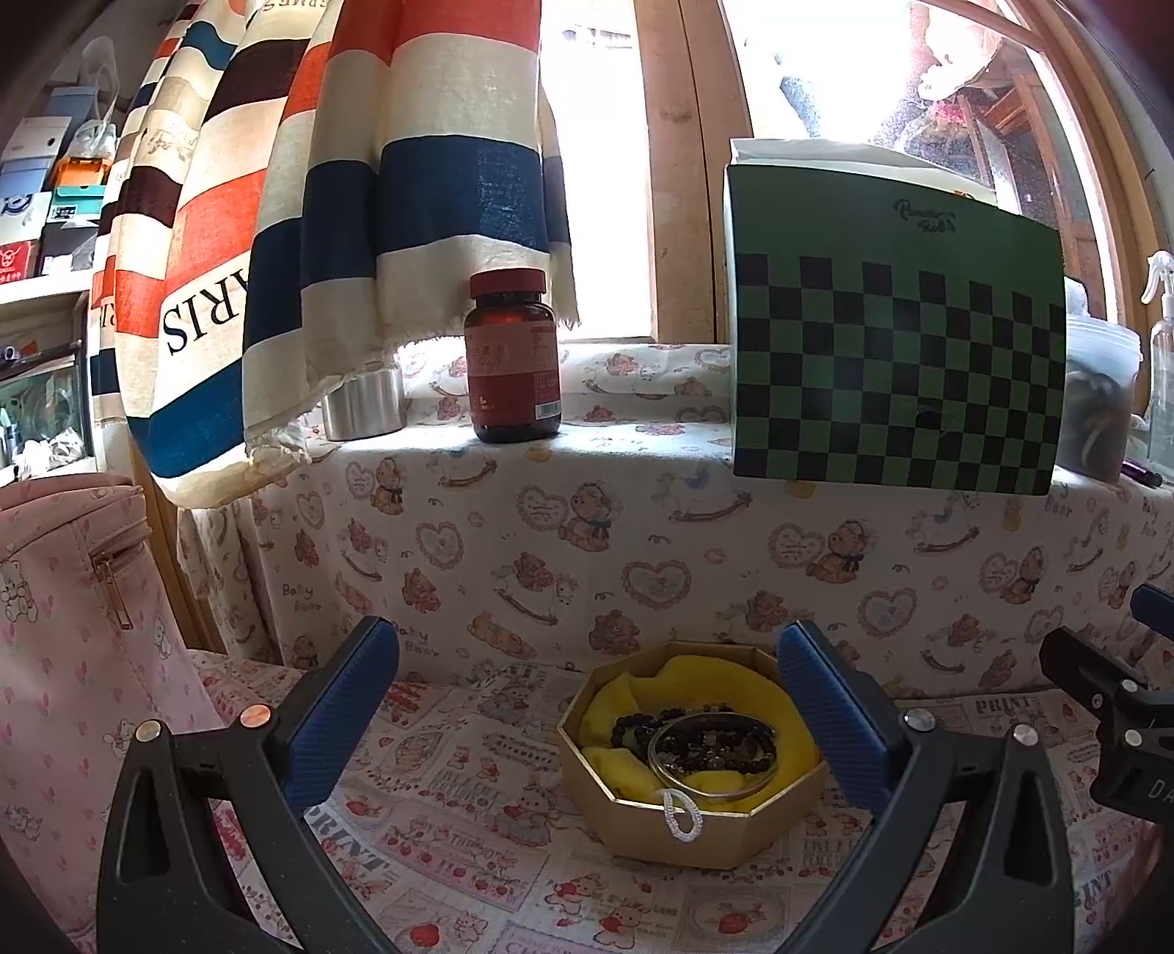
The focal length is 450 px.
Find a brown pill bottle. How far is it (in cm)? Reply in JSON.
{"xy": [514, 360], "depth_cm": 24.3}
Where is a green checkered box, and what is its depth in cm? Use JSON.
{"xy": [896, 338], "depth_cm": 14.0}
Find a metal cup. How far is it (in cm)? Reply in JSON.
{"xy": [365, 404], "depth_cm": 31.3}
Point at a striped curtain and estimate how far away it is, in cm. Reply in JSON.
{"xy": [331, 184], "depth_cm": 15.8}
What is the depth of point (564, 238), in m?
0.261
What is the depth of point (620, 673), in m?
0.226
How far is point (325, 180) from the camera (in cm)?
15.5
